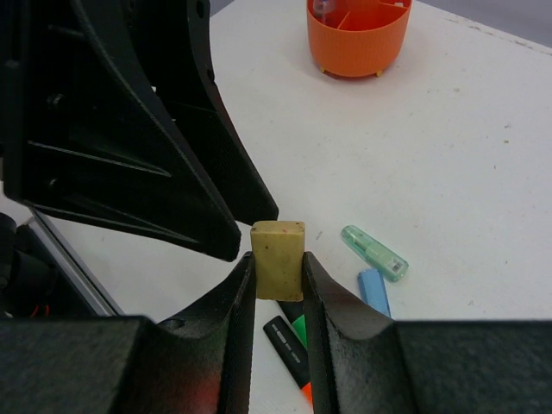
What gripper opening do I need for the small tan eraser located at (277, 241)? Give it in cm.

The small tan eraser located at (277, 241): about 1.9 cm.

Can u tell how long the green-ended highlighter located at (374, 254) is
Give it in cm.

Estimated 8.4 cm.

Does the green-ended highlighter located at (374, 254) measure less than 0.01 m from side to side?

no

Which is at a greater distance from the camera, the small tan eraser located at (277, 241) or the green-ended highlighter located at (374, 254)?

The green-ended highlighter.

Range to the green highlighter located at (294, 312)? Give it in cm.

Maybe 36.1 cm.

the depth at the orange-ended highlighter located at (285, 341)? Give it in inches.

I'd estimate 13.7 in.

